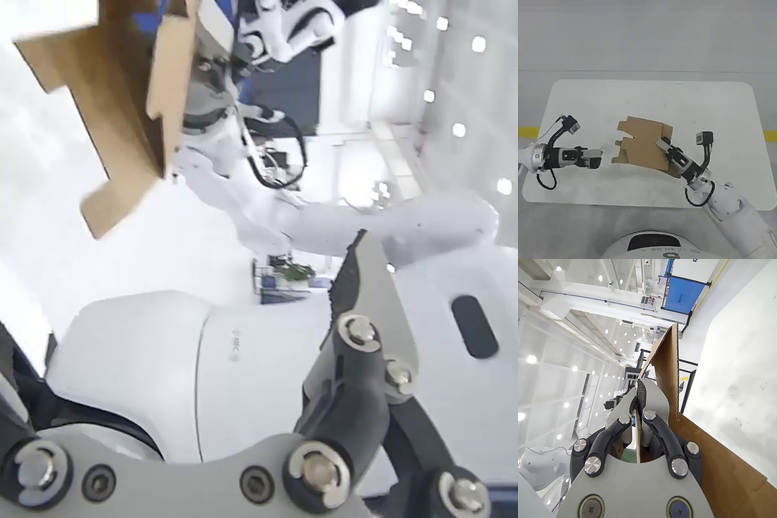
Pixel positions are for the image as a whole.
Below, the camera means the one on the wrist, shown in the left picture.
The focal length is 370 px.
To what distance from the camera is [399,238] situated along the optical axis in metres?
0.599

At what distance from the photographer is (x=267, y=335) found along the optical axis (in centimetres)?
42.9

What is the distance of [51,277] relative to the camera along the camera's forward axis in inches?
56.36

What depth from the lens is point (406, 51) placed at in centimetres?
720.5

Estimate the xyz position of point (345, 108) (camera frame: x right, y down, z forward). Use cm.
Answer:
(169.3, -295.5, 749.5)

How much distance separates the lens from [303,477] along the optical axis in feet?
0.204

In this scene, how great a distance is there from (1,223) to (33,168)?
0.277 feet

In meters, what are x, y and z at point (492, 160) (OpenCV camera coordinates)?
(3.646, -1.574, 6.444)

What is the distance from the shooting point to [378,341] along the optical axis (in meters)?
0.096

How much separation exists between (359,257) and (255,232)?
541 mm

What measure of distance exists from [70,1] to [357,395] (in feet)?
1.922

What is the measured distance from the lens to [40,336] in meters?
0.876

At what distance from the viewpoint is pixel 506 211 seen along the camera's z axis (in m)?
6.263

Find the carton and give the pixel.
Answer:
(129, 64)

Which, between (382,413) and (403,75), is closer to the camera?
(382,413)

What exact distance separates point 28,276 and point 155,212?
5.129 ft

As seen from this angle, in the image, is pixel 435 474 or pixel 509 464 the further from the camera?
pixel 509 464

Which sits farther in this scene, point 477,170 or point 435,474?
point 477,170
